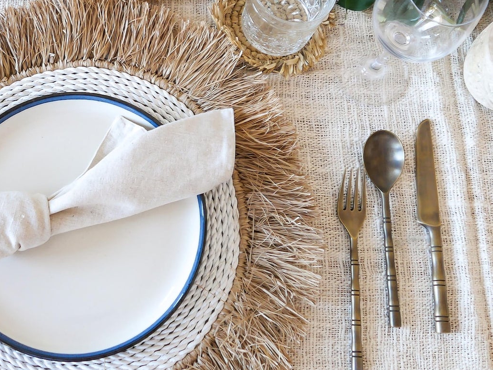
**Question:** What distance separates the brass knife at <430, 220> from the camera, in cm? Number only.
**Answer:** 93.2

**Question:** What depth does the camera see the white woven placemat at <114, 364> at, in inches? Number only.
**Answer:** 33.1

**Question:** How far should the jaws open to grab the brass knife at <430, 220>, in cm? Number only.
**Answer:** 2.3

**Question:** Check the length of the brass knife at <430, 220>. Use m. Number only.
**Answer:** 0.229

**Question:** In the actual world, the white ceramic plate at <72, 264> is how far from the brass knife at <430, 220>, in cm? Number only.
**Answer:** 39.2

